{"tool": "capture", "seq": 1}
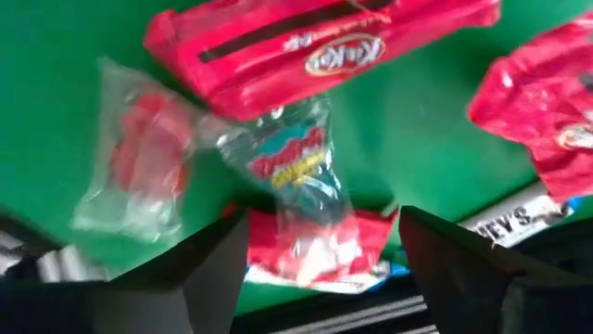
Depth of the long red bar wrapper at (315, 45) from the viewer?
0.077 m.
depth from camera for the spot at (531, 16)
0.087 m.
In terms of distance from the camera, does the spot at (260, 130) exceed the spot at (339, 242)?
No.
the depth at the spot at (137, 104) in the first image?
0.090 m.
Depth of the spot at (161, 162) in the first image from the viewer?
0.102 m.
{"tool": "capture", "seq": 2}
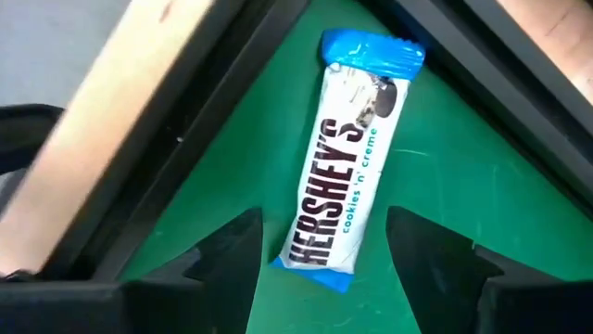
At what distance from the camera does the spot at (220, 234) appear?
0.081 m.
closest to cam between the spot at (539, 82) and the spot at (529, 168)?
The spot at (539, 82).
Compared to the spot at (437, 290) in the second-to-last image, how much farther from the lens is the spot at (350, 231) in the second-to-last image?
0.033 m.
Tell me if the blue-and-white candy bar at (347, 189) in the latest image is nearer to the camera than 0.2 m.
Yes.
